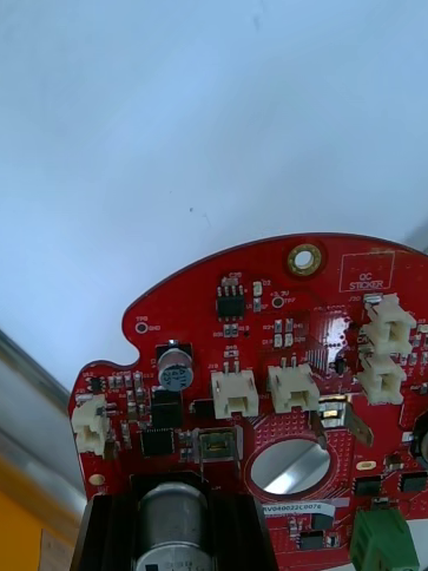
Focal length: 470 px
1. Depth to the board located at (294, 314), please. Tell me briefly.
Somewhere near 10.0 cm.
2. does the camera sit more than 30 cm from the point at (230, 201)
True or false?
False.
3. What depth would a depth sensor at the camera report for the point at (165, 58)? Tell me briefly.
15.6 cm or so.
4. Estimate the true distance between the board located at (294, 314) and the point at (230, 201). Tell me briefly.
Roughly 8.4 cm.
